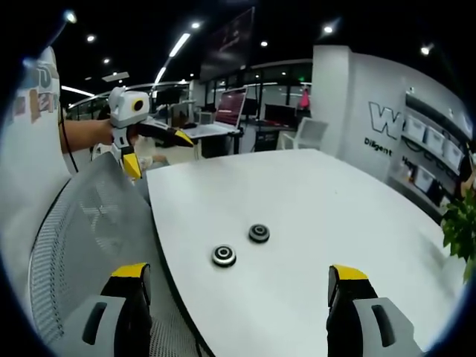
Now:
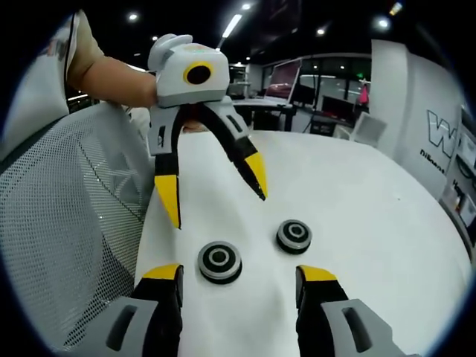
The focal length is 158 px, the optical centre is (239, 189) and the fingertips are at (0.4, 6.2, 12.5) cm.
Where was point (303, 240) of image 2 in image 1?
[265, 234]
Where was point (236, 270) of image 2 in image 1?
[234, 256]
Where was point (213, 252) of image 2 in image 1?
[220, 249]
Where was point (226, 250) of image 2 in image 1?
[227, 248]
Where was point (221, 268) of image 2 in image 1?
[225, 257]
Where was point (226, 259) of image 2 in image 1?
[227, 253]
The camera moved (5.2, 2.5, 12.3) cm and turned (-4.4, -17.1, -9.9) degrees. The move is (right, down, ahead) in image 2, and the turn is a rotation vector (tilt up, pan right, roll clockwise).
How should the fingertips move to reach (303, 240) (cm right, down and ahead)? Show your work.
Match in image 1: (265, 234)
Lens distortion: small
Without the rotation = (265, 234) rotated by (4.4, 17.1, 9.9) degrees = (308, 233)
Disparity in y = 233 - 240 = -7 px, too small to triangulate
Depth by eye ≈ 16.1 cm
Right of the camera ≈ 7.2 cm
Down from the camera ≈ 5.8 cm
Offset = (right, down, depth) - fingertips = (7.2, 5.8, 16.1) - (0.4, 6.2, 12.5) = (6.8, -0.4, 3.6) cm
If I closed now, would that point be between the fingertips? no
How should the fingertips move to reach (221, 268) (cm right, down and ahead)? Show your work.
Match in image 1: (225, 257)
Lens distortion: small
Without the rotation = (225, 257) rotated by (4.4, 17.1, 9.9) degrees = (262, 244)
Disparity in x = 262 - 221 = 41 px
Pixels from centre = 262 - 239 = 23 px
Depth = (focal length * move right - pixels from centre * move ahead) / disparity = (158 * 5.2 - 23 * 12.3) / 41 = (821.6 - 282.9) / 41 = 538.7 / 41 = 13.1 cm
Right of the camera ≈ -1.6 cm
Down from the camera ≈ 7.3 cm
Offset = (right, down, depth) - fingertips = (-1.6, 7.3, 13.1) - (0.4, 6.2, 12.5) = (-2.0, 1.1, 0.6) cm
If I closed now, would that point be between the fingertips? maybe
